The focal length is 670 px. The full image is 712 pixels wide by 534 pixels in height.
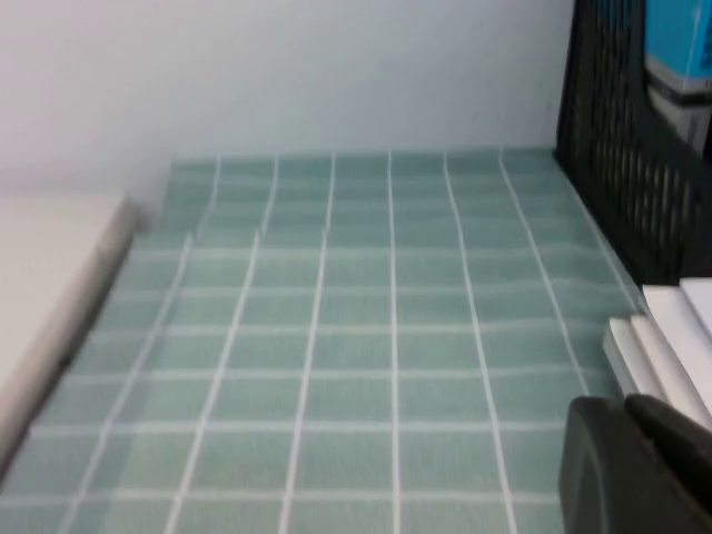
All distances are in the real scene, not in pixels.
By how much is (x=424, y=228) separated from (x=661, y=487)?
43.7cm

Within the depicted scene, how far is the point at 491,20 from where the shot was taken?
0.559 m

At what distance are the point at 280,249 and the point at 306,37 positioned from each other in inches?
7.51

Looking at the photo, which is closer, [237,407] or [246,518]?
[246,518]

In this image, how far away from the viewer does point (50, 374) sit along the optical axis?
407 mm

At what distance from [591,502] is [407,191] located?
480mm

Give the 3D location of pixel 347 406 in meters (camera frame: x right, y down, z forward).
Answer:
(-0.006, 0.071, 0.362)

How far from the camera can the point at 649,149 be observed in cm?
42.2

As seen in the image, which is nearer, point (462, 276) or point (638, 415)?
point (638, 415)

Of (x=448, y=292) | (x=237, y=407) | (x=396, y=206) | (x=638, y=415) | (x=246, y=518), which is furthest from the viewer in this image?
(x=396, y=206)

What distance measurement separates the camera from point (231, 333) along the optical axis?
41.9cm

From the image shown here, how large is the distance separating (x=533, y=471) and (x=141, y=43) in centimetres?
45.3

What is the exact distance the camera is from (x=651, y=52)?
1.363 feet

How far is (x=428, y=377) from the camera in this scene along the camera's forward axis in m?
0.377

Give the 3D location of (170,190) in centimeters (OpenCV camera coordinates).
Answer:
(-16.2, -7.2, 58.6)

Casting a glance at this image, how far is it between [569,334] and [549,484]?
113mm

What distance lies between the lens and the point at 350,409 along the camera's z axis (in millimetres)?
360

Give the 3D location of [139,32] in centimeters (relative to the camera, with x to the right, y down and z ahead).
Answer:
(-17.8, -19.7, 55.7)

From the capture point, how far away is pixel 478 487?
31.5cm

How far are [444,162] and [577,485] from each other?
0.523 meters

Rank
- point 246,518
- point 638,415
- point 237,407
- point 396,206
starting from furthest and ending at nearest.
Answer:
point 396,206 > point 237,407 > point 246,518 > point 638,415

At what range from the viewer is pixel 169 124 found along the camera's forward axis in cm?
60.3

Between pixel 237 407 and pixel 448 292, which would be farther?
pixel 448 292
